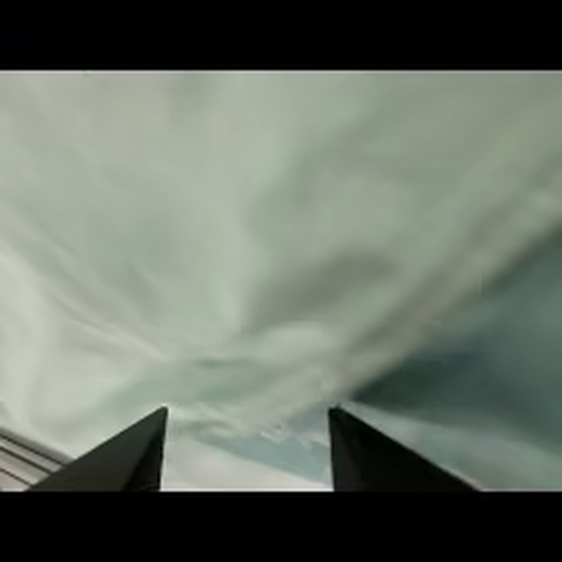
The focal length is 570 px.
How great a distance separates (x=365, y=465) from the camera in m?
0.16

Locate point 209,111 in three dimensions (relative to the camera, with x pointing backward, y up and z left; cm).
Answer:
(-12.9, 4.5, 0.8)

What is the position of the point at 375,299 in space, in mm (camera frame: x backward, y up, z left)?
(-132, 3, -30)

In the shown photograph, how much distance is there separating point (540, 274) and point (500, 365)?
2.4cm

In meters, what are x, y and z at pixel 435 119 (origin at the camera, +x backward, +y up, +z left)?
(-0.102, 0.035, -0.034)

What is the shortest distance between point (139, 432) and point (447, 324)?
9.2 cm

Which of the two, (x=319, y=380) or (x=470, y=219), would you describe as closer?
(x=470, y=219)

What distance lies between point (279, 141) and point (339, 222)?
2.1cm

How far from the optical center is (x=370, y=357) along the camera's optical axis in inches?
5.66

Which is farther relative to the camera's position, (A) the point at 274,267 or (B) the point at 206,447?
(B) the point at 206,447

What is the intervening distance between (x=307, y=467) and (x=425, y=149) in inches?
4.47

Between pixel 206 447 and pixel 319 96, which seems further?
pixel 206 447

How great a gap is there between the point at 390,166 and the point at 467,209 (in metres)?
0.02

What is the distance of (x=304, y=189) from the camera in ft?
0.41

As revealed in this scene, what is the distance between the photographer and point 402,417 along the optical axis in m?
0.15

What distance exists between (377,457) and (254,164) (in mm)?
83

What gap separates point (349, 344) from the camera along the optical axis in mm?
145

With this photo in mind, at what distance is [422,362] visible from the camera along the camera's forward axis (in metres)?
0.14

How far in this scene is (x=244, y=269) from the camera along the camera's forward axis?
0.489ft

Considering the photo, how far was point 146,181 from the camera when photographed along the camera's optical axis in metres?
0.15

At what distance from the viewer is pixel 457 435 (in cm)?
14.1
